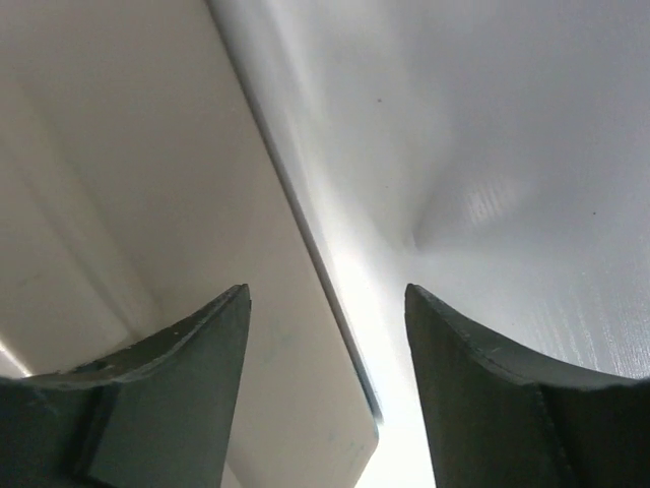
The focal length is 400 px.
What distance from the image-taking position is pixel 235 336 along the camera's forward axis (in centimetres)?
12.6

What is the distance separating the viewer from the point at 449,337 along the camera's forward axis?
0.09 m

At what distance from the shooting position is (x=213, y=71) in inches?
5.91

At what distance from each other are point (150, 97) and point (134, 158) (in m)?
0.02

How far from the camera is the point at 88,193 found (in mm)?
111

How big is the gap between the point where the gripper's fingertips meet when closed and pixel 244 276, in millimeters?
30

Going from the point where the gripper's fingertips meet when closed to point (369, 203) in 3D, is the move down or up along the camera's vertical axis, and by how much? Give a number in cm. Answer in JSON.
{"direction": "up", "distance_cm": 3.2}

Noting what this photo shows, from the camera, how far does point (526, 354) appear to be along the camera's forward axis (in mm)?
80

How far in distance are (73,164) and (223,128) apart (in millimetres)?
57

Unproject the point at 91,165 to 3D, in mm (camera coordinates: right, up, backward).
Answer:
(-66, 22, -112)

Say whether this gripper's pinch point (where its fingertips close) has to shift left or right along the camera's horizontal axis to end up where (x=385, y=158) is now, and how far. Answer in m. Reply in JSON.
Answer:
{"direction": "right", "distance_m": 0.023}

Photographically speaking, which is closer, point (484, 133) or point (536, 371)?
point (536, 371)

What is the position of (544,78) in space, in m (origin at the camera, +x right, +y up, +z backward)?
(0.054, 0.040, -0.095)

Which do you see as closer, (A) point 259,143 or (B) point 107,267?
(B) point 107,267

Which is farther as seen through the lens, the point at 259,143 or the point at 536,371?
the point at 259,143

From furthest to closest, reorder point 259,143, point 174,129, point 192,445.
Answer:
point 259,143 > point 174,129 > point 192,445

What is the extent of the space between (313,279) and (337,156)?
0.202 feet

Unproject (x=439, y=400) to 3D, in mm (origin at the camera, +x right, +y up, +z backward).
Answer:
(31, -42, -104)

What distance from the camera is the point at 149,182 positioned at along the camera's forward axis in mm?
126

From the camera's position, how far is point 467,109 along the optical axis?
111 millimetres

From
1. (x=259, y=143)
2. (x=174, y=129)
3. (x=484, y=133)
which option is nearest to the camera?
(x=484, y=133)

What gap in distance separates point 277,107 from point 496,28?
0.295ft

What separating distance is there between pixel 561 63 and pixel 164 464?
0.400ft

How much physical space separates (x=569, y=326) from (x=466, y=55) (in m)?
0.09

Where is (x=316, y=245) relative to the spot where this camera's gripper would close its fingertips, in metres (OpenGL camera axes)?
(-0.002, 0.016, -0.040)

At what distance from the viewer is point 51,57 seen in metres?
0.11

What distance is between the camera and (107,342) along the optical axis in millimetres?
107
